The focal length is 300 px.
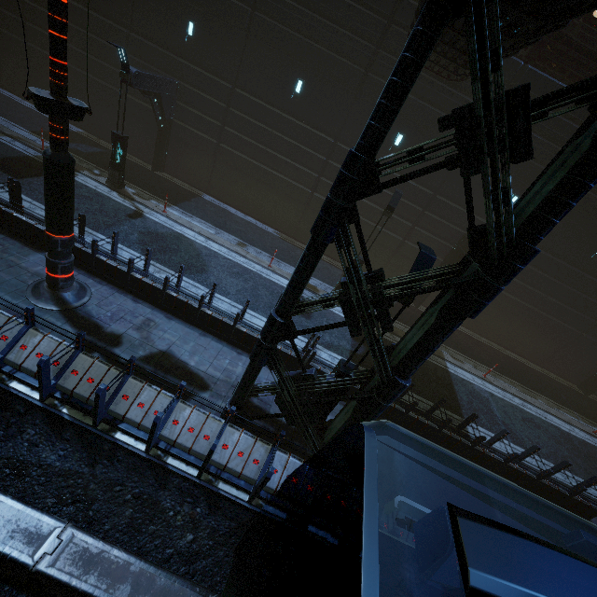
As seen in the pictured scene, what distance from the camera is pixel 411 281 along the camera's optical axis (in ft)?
18.0

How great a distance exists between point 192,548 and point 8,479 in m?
3.81

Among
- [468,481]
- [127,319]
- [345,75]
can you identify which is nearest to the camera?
[127,319]

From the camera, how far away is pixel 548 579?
2.13 meters

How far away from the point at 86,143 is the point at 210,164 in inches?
274

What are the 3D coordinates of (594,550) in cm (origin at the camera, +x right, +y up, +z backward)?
(350, -298, -353)

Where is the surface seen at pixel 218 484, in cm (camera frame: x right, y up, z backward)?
(-169, -395, -634)

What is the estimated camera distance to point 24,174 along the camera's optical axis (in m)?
12.2

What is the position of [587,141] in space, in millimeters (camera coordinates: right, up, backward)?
(3636, 1980, -3760)

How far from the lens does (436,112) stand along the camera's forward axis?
14172 mm

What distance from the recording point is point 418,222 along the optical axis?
54.7ft

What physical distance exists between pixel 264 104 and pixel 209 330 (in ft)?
41.8

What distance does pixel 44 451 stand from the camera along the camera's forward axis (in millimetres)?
6109

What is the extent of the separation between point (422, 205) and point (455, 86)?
5.34 metres

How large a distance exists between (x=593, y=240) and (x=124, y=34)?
86.8 feet

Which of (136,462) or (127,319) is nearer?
(136,462)

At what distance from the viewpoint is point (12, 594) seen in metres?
4.88

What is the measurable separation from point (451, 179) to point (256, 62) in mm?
11538

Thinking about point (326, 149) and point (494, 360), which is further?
point (494, 360)

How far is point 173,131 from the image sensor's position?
1714 cm

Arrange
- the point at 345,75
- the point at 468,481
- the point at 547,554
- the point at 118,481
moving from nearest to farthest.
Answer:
the point at 547,554
the point at 118,481
the point at 468,481
the point at 345,75

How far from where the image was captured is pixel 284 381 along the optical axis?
639 centimetres

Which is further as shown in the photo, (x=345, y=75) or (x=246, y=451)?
(x=345, y=75)
